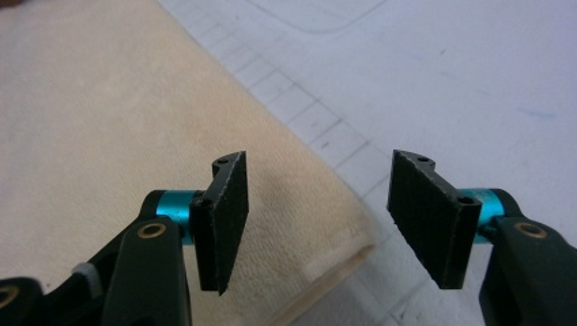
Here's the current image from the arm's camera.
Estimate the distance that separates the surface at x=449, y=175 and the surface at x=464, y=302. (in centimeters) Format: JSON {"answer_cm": 5.0}
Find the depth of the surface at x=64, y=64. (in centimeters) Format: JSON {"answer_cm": 23.4}
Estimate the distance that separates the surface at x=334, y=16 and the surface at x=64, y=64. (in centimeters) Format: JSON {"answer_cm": 21.3}
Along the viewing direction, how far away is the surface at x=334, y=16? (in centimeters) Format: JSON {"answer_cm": 19.2}
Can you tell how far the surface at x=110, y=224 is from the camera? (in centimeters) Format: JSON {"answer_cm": 14.3}
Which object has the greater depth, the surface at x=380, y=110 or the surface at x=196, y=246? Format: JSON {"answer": "surface at x=380, y=110"}
